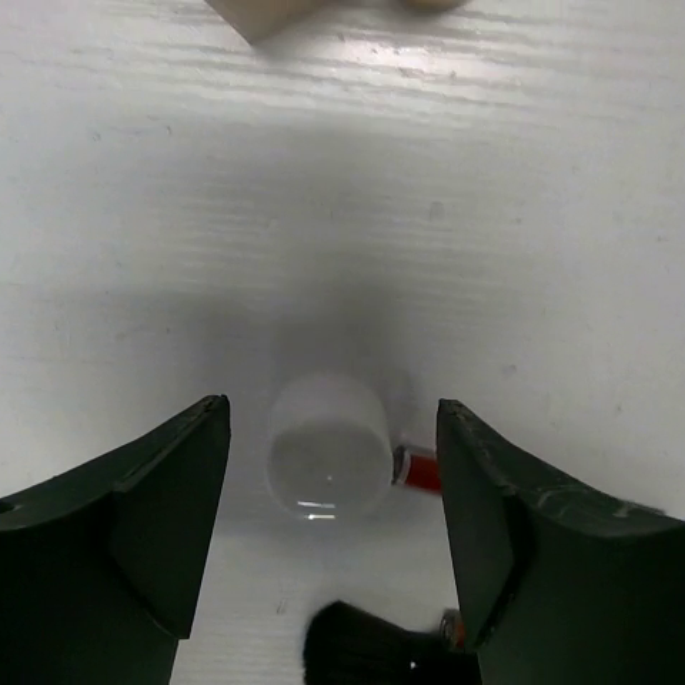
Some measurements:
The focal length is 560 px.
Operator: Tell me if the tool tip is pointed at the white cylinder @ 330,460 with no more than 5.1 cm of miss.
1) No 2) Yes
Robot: 2
